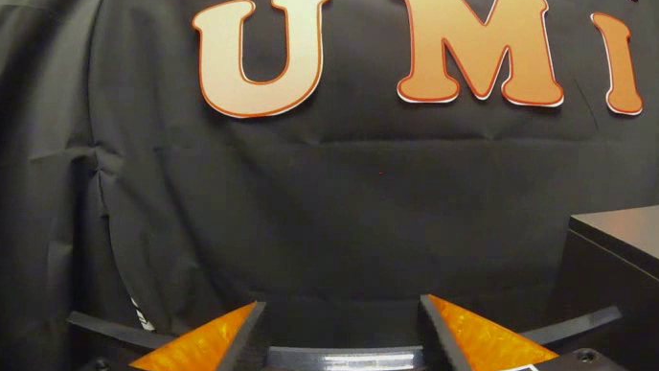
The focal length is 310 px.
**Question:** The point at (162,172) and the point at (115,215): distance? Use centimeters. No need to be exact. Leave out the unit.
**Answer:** 17

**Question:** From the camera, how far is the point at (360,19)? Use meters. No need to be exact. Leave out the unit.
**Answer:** 0.55

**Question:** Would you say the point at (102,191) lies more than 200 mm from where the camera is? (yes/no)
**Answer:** Yes

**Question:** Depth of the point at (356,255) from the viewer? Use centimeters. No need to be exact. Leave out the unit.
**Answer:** 64

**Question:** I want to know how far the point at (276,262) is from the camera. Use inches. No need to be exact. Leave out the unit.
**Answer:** 26

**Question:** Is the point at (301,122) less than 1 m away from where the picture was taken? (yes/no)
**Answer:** Yes

